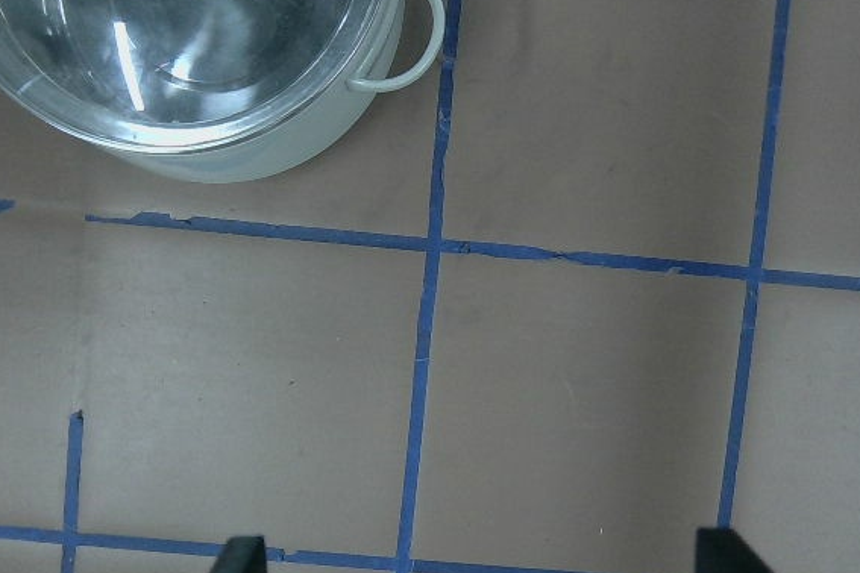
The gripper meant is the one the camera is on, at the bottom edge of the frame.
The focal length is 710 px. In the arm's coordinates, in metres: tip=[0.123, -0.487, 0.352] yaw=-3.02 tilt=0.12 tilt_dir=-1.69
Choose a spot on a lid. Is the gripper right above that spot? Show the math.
Lid: pixel (153, 41)
Where the gripper would land: (430, 373)
Offset right in the picture ≈ -0.166 m
Offset up in the picture ≈ 0.217 m
Picture right, in the arm's axes = (cos(yaw), sin(yaw)) = (cos(-3.02), sin(-3.02)) = (-0.993, -0.121)
Picture up, in the arm's axes = (-sin(yaw), cos(yaw)) = (0.121, -0.993)
Move = offset right × picture right + offset up × picture up = -0.166 × (-0.993, -0.121) + 0.217 × (0.121, -0.993) = (0.191, -0.195) m
Target = tip + move = (0.123, -0.487) + (0.191, -0.195) = (0.314, -0.682) m
Distance to move = √(0.191² + (-0.195)²) = 0.273 m
Lined up (within 0.02 m)? 0.273 ≥ 0.02, so no
